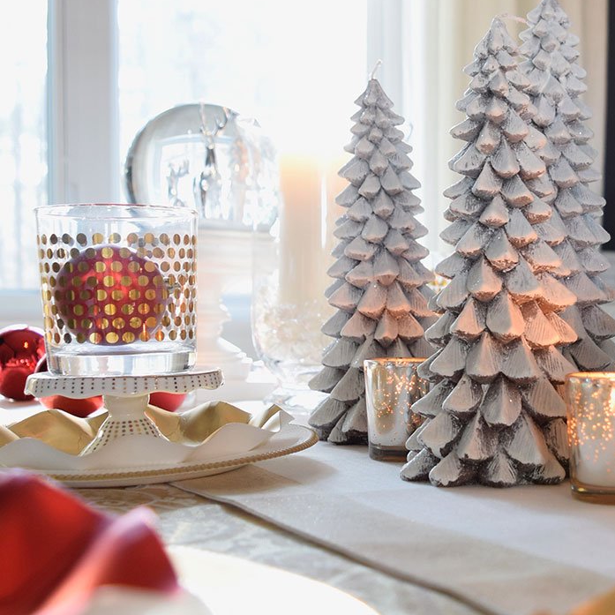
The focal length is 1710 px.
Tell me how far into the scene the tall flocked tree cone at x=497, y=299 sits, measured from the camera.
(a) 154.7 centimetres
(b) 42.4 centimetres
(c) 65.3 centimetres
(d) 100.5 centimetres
(d) 100.5 centimetres
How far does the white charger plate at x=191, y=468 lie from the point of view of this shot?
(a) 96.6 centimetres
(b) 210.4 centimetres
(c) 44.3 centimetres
(a) 96.6 centimetres
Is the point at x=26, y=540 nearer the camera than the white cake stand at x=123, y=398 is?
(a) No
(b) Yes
(b) Yes
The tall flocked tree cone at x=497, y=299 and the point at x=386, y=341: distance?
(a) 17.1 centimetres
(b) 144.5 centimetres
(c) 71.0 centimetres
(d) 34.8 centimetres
(a) 17.1 centimetres
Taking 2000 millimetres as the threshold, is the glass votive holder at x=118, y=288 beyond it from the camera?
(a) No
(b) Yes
(a) No
